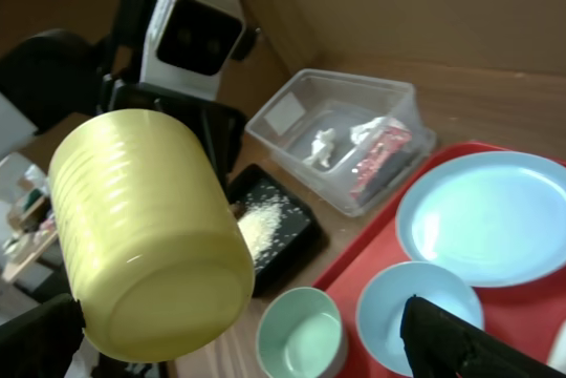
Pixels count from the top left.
Input: Which way is the pale blue plate located at (487,216) from the fingertips, left or right, and how far (cm)? A rough figure will do. Return JSON. Use signs: + is right.
Output: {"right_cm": 29}
Input: What is the lateral distance, with direction, from the gripper tips to the pale blue bowl located at (410,278) (cm)? A rough figure will do. Return JSON. Count right as positive.
Output: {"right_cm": 19}
